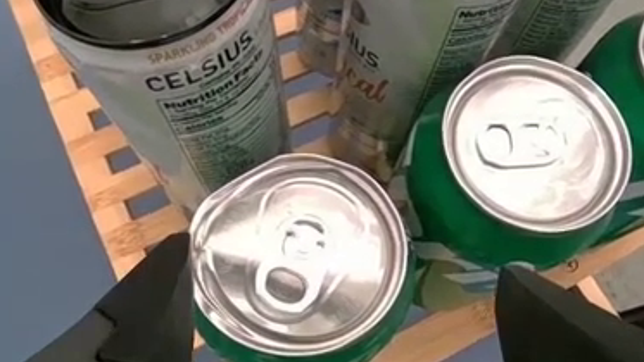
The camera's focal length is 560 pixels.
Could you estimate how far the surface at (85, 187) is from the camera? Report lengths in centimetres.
27.0 cm
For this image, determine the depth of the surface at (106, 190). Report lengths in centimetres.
27.0 cm
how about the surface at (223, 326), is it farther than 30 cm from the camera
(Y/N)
N
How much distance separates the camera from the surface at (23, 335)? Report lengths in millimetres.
399 mm
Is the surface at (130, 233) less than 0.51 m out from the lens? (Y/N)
Y
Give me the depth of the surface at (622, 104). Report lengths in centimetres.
16.9 cm
